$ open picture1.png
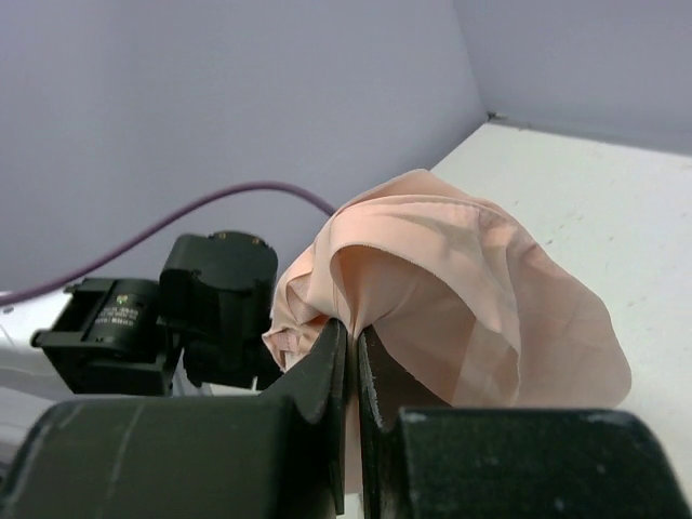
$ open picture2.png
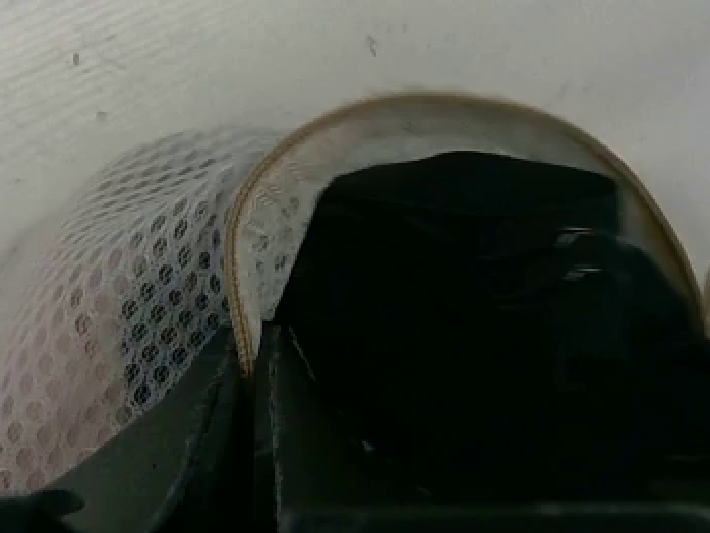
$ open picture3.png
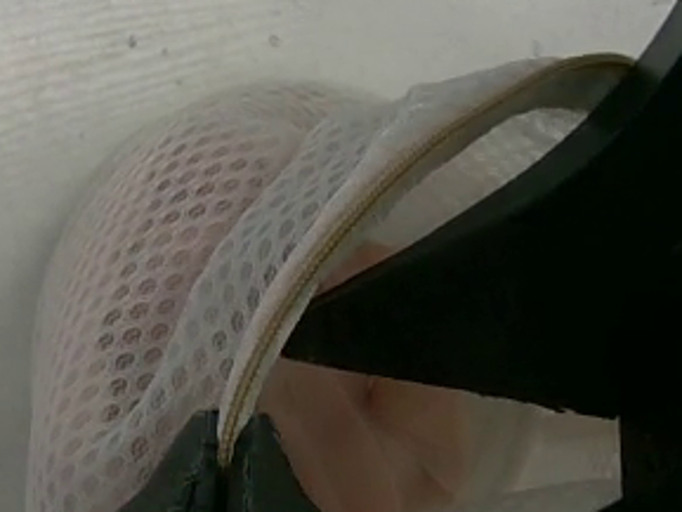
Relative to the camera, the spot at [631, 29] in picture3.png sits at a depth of 33.1 cm.
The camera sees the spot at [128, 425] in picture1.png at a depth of 3.3 cm.
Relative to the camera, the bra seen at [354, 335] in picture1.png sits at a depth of 12.4 cm.
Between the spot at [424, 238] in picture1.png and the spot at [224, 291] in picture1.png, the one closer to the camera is the spot at [424, 238] in picture1.png.
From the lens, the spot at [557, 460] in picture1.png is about 3.1 cm away.
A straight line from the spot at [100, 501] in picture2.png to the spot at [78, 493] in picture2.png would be 0.3 cm long.
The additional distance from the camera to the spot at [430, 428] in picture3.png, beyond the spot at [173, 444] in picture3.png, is 12.4 cm.
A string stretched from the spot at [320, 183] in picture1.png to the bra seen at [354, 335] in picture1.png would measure 65.6 cm.
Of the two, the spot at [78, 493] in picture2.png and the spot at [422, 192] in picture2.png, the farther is the spot at [422, 192] in picture2.png.
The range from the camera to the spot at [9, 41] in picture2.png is 22.4 cm.
